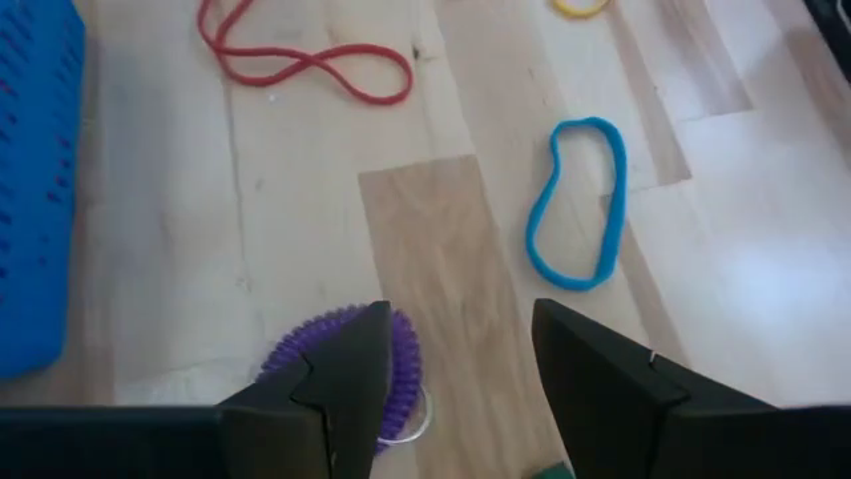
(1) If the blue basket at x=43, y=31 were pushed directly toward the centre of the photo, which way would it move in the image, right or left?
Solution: right
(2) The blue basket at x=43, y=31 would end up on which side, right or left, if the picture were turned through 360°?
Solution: left
